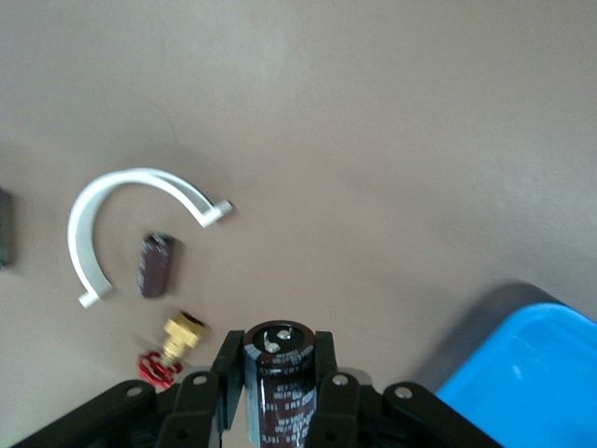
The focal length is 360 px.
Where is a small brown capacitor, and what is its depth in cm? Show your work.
Location: (155, 266)
Edges: (151, 298), (160, 233)
Span in pixels = sqrt((160 - 151)^2 + (298 - 233)^2) = 66 px
Physical span: about 6.6 cm
Distance from the camera = focal length * physical span / span in pixels = 360 * 6.6 / 66 = 36.0 cm
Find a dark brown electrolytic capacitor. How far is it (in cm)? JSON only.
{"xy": [279, 392], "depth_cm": 13.7}
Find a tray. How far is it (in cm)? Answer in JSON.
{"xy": [532, 373], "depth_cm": 34.8}
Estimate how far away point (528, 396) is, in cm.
35.5
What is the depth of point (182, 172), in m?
0.349
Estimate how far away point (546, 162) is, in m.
0.298
